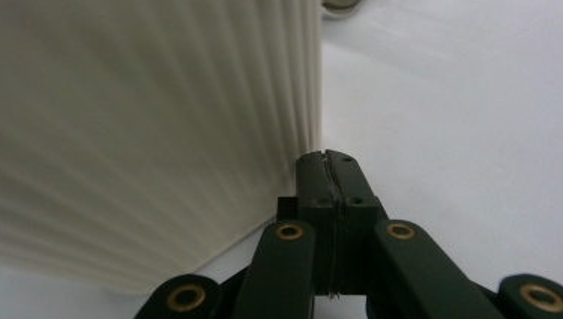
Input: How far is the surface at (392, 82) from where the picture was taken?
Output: 14.6 cm.
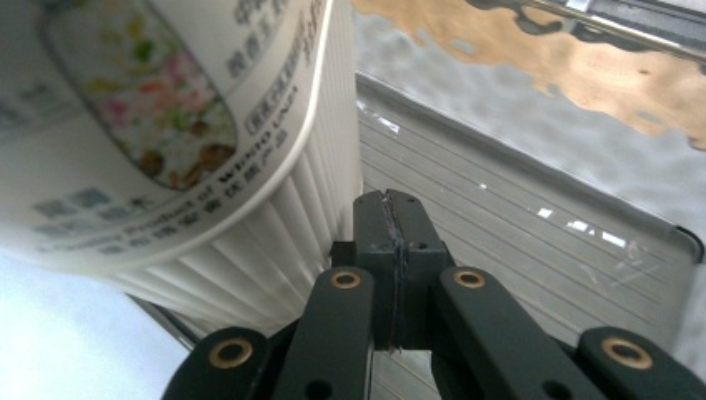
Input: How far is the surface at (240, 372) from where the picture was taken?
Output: 5.3 cm.
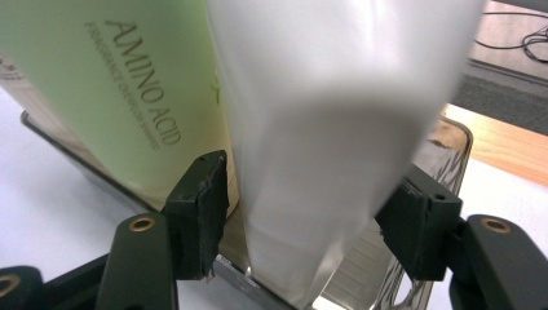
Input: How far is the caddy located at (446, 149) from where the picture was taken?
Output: 19.9 cm.
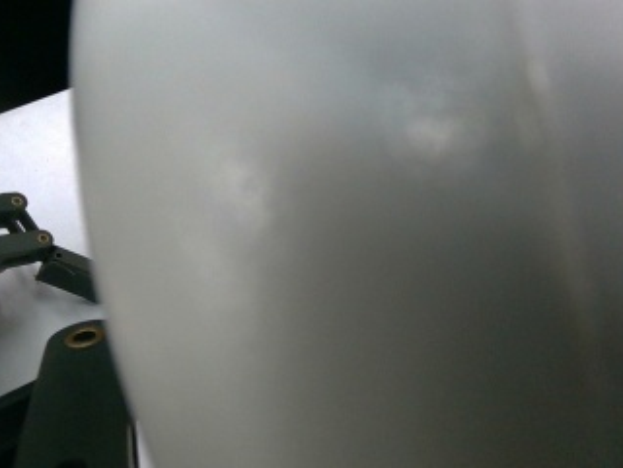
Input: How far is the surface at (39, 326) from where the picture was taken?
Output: 21.4 cm.
